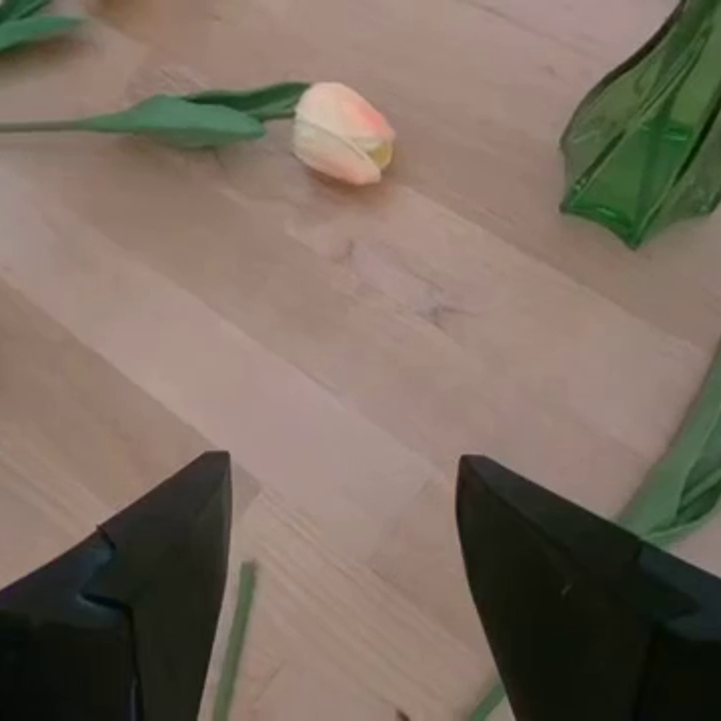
required lateral move for the green vase at x=675, y=101: Right.
the green vase at x=675, y=101 approach depth from the gripper tips: 12.8 centimetres.
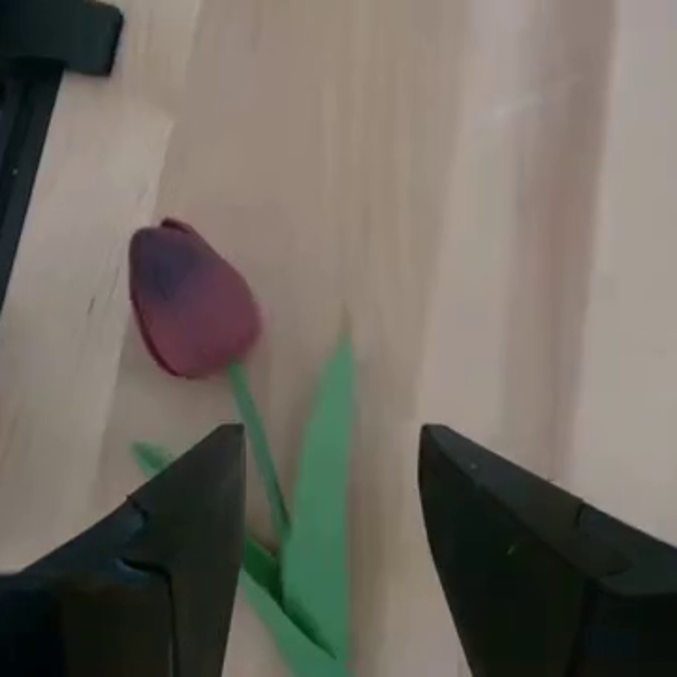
required lateral move for the maroon tulip at x=192, y=305: Left.
the maroon tulip at x=192, y=305 approach depth from the gripper tips: 6.3 centimetres.
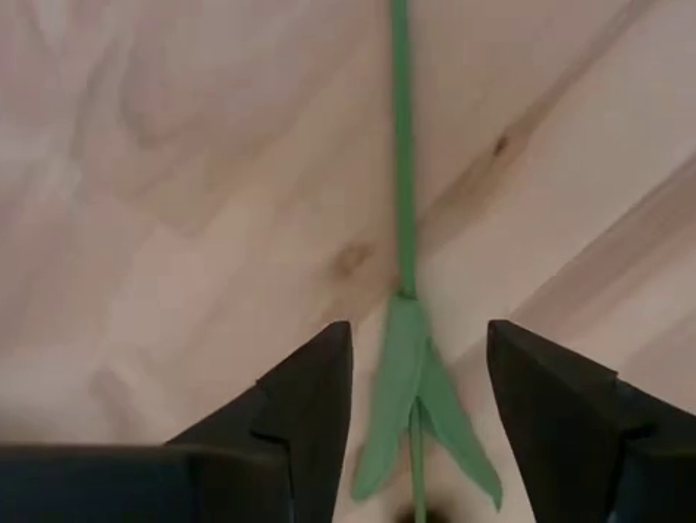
the leaf at x=406, y=406 approach depth from the gripper tips: 4.5 centimetres.
